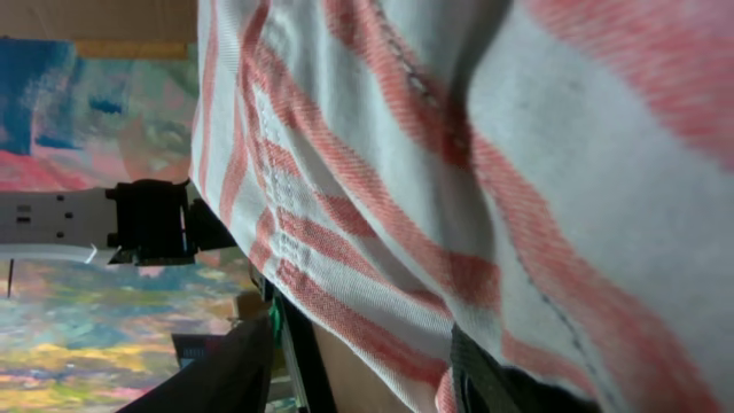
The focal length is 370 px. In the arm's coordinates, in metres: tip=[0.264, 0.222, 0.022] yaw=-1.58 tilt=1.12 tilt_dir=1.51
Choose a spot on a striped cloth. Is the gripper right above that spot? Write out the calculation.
Striped cloth: pixel (462, 168)
Where the gripper would land: (416, 323)
Offset right in the picture ≈ 0.015 m
Offset up in the picture ≈ 0.048 m
Picture right, in the arm's axes = (cos(yaw), sin(yaw)) = (cos(-1.58), sin(-1.58)) = (-0.009, -1.000)
Picture up, in the arm's axes = (-sin(yaw), cos(yaw)) = (1.000, -0.009)
Move = offset right × picture right + offset up × picture up = 0.015 × (-0.009, -1.000) + 0.048 × (1.000, -0.009) = (0.048, -0.015) m
Target = tip + move = (0.264, 0.222) + (0.048, -0.015) = (0.312, 0.207) m
Distance to move = √(0.048² + (-0.015)²) = 0.050 m
Lined up (within 0.02 m)? 0.050 ≥ 0.02, so no
